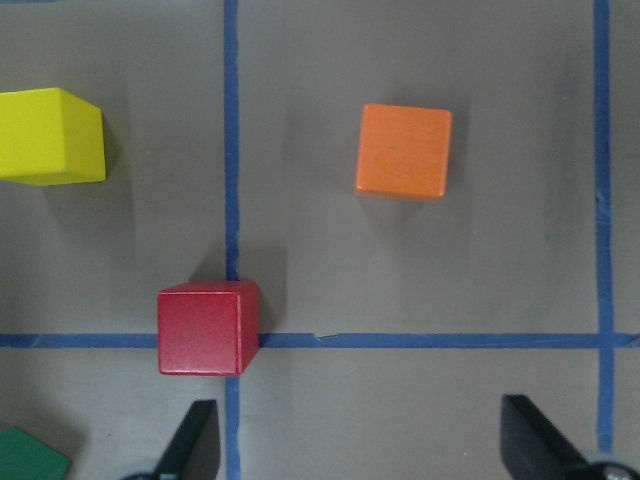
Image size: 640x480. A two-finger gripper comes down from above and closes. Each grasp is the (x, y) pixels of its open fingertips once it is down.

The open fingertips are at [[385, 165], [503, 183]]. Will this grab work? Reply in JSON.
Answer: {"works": false, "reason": "finger_hits_object"}

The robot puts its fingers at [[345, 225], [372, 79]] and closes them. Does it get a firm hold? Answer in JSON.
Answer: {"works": true}

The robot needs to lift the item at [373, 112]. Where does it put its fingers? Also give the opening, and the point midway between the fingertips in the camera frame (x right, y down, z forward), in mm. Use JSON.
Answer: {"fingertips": [[339, 151], [456, 163]], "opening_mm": 69, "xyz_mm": [42, -46, 270]}

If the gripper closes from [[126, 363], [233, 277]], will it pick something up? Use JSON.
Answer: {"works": false, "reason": "finger_hits_object"}

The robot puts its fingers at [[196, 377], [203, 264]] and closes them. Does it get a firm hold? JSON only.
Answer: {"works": true}

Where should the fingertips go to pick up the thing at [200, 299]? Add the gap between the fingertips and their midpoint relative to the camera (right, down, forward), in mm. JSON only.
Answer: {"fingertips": [[229, 384], [230, 258]], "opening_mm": 75, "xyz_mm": [-56, 50, 273]}

